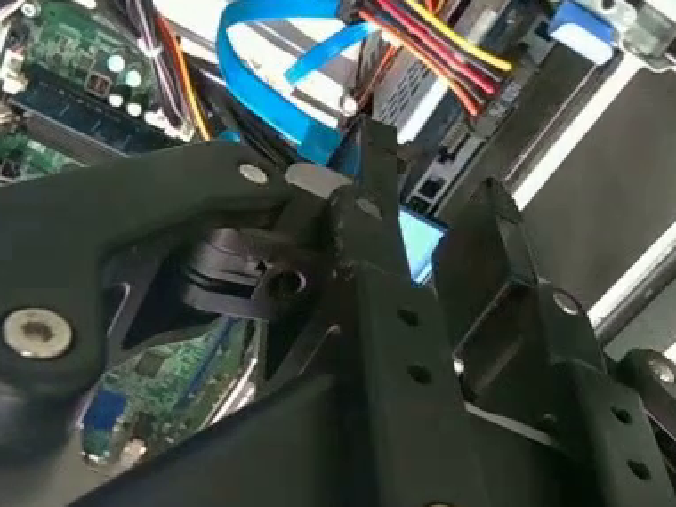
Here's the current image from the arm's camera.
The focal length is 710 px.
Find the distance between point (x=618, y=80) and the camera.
187mm
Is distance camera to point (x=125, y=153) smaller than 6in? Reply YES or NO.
NO
